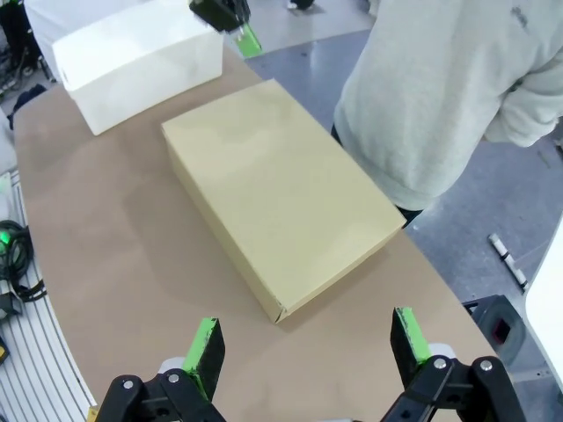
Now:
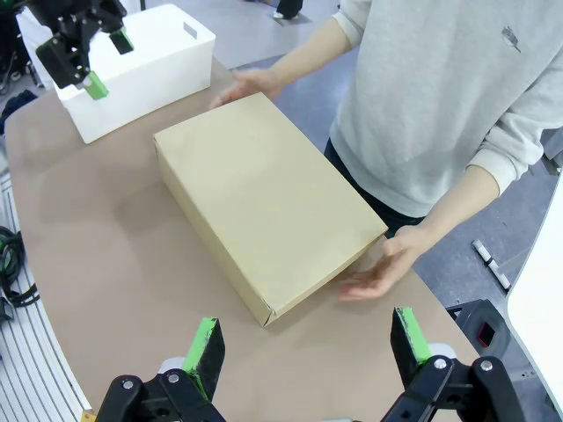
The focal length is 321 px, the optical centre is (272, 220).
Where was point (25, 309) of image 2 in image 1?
[34, 303]
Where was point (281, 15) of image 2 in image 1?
[294, 5]
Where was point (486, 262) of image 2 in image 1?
[502, 257]
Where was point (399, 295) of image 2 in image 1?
[417, 290]
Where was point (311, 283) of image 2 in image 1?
[325, 279]
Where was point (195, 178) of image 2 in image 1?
[204, 169]
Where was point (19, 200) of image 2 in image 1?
[27, 194]
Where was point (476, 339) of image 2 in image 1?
[491, 336]
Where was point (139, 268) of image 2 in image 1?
[147, 262]
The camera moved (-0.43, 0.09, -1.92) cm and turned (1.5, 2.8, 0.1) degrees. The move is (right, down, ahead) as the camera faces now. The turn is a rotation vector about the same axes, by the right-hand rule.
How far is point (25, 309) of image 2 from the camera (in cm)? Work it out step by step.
Same point in image 1: (34, 303)
Lens distortion: too large to triangulate
Estimated depth ≈ 50.4 cm
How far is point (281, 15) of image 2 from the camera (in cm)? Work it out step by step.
Same point in image 1: (294, 5)
Lens distortion: too large to triangulate
Estimated depth ≈ 232.8 cm
